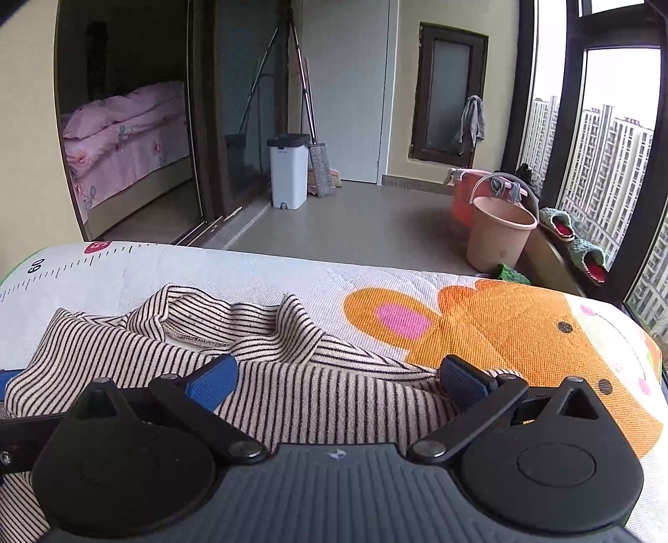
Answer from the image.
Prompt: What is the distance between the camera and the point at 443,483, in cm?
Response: 4.6 cm

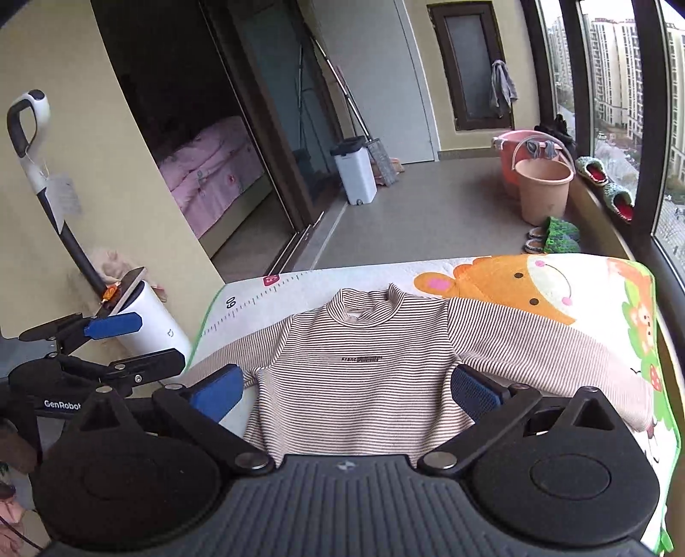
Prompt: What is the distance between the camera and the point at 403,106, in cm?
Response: 193.3 cm

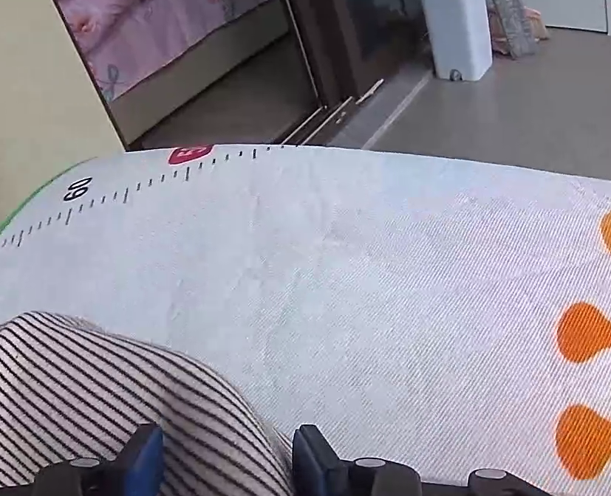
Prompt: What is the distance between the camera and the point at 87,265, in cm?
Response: 33.3 cm

